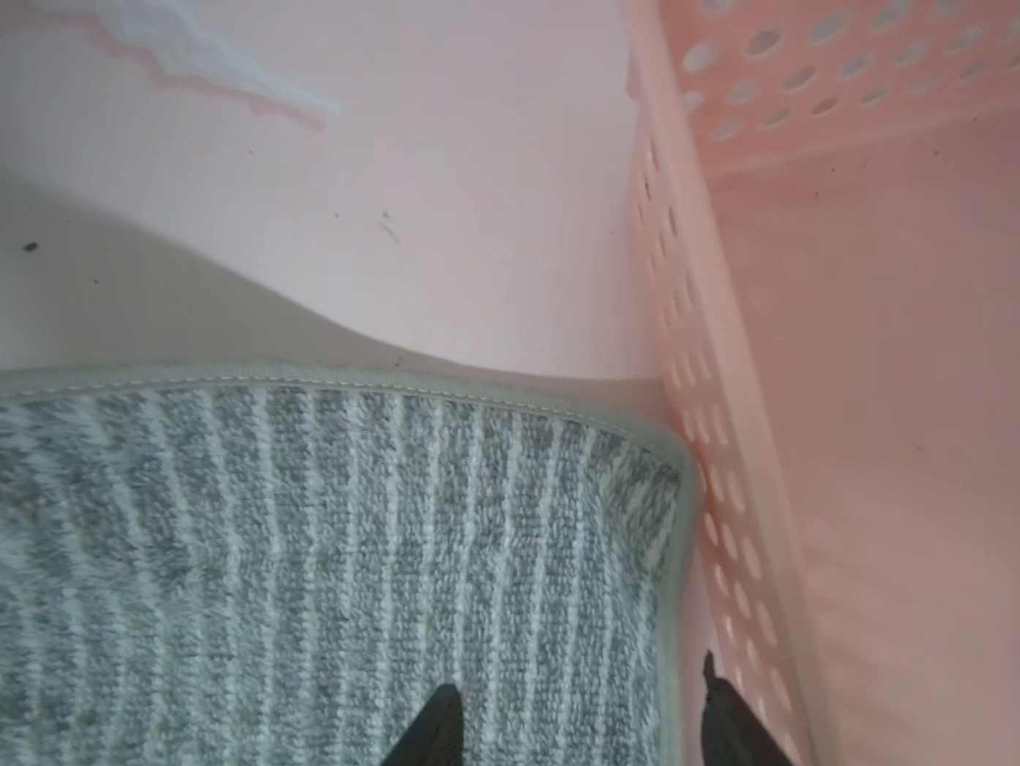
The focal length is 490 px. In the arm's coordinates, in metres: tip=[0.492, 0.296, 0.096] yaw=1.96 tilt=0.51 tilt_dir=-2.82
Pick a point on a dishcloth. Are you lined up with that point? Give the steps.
Dishcloth: at (264, 570)
Going straight down, the gripper lands at: (573, 610)
Offset right in the picture ≈ -0.093 m
Offset up in the picture ≈ 0.015 m
Picture right, in the arm's axes = (cos(yaw), sin(yaw)) = (cos(1.96), sin(1.96)) = (-0.379, 0.925)
Picture up, in the arm's axes = (-sin(yaw), cos(yaw)) = (-0.925, -0.379)
Move = offset right × picture right + offset up × picture up = -0.093 × (-0.379, 0.925) + 0.015 × (-0.925, -0.379) = (0.021, -0.092) m
Goal = tip + move = (0.492, 0.296) + (0.021, -0.092) = (0.513, 0.204) m
Distance to move = √(0.021² + (-0.092)²) = 0.094 m
Lined up (within 0.02 m)? 0.094 ≥ 0.02, so no
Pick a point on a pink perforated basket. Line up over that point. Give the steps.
Pink perforated basket: at (948, 381)
Going straight down, the gripper lands at: (573, 610)
Offset right in the picture ≈ 0.124 m
Offset up in the picture ≈ 0.071 m
Picture right, in the arm's axes = (cos(yaw), sin(yaw)) = (cos(1.96), sin(1.96)) = (-0.379, 0.925)
Picture up, in the arm's axes = (-sin(yaw), cos(yaw)) = (-0.925, -0.379)
Move = offset right × picture right + offset up × picture up = 0.124 × (-0.379, 0.925) + 0.071 × (-0.925, -0.379) = (-0.113, 0.088) m
Goal = tip + move = (0.492, 0.296) + (-0.113, 0.088) = (0.379, 0.384) m
Distance to move = √((-0.113)² + 0.088²) = 0.143 m
Lined up before moving (within 0.02 m)? 0.143 ≥ 0.02, so no
